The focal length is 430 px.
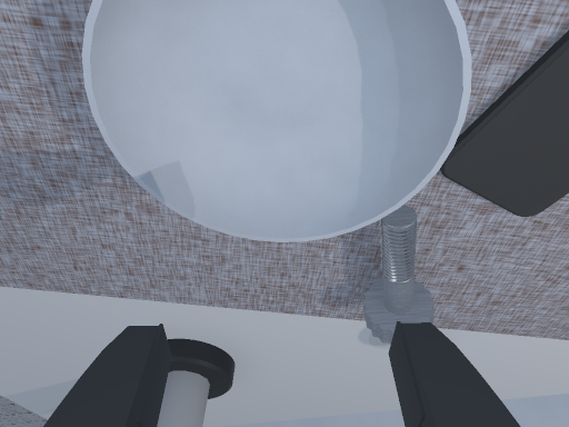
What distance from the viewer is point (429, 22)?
6.60 inches

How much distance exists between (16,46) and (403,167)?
0.648 ft

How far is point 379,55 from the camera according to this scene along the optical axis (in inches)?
7.73

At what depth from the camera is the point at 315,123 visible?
0.745 ft

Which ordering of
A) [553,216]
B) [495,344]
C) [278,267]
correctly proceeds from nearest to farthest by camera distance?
[553,216], [278,267], [495,344]

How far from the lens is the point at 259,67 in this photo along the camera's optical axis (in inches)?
8.15

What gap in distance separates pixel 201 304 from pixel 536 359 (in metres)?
0.305

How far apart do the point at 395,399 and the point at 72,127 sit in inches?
16.32

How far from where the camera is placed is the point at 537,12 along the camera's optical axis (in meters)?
0.187

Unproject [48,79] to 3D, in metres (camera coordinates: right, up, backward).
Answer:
(-0.121, 0.069, -0.222)

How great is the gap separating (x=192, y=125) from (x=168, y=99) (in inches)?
0.73

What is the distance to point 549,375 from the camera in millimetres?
413

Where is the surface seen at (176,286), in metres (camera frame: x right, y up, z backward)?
(-0.086, -0.058, -0.344)

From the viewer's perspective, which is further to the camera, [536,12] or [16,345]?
[16,345]

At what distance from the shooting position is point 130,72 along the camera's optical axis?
192 mm

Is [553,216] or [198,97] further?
[553,216]

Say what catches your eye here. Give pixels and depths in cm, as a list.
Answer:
- bolt (397, 279): 27.0 cm
- bowl (279, 106): 22.1 cm

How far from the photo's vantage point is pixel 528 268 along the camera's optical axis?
1.001 feet
